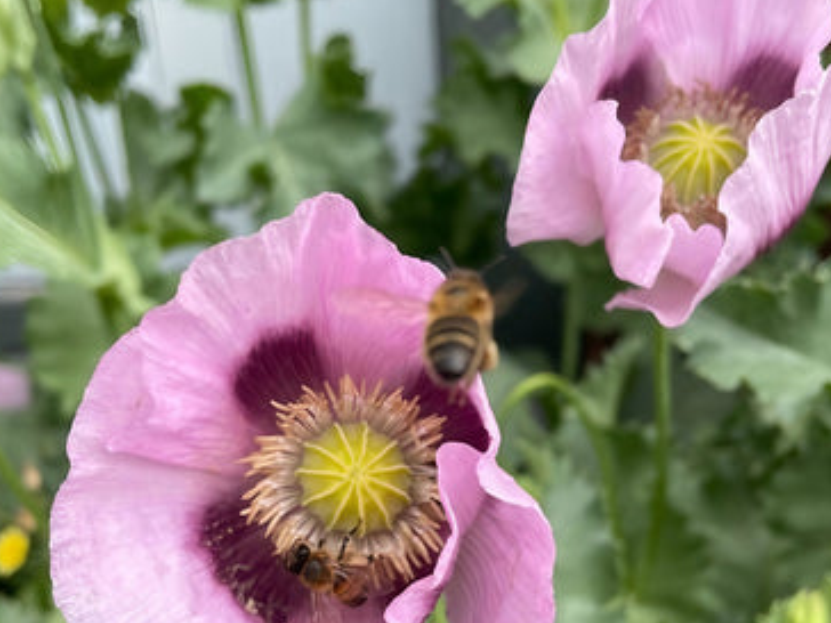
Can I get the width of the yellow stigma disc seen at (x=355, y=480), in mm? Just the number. 17
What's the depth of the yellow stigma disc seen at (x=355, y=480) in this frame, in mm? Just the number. 299
